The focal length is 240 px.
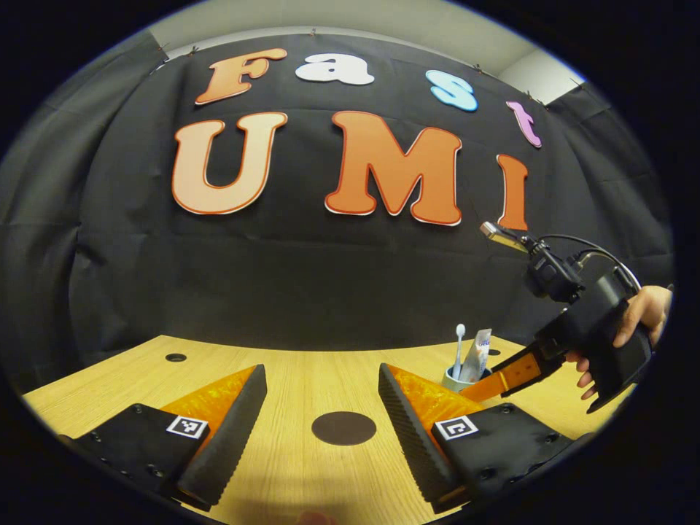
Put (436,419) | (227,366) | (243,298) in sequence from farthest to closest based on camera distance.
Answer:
(243,298)
(227,366)
(436,419)

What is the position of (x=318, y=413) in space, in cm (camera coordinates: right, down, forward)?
(-4.1, 26.4, 28.9)

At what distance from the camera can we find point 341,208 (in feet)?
1.758

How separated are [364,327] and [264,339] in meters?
0.258

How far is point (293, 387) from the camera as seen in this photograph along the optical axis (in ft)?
1.188

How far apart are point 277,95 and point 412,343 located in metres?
0.907

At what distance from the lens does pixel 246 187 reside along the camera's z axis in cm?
49.3

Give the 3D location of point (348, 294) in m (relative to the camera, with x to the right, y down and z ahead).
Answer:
(-0.004, 0.087, 0.561)

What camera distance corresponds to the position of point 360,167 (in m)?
0.535

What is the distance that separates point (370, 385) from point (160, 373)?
417mm

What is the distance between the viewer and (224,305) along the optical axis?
0.505 meters

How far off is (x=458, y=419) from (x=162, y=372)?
49.9cm

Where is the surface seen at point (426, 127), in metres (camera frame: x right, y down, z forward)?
(0.245, -0.454, 0.566)

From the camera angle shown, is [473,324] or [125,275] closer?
[125,275]

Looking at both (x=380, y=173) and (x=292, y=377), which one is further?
(x=380, y=173)

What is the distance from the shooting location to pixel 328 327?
1.818 ft

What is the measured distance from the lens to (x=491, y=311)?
644 mm

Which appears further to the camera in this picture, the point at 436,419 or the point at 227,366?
the point at 227,366

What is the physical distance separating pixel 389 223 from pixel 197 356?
0.593m

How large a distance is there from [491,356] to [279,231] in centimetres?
65.5

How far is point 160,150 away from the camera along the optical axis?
44.8cm

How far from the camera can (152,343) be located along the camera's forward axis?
1.324 ft

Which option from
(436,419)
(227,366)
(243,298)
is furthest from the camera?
(243,298)
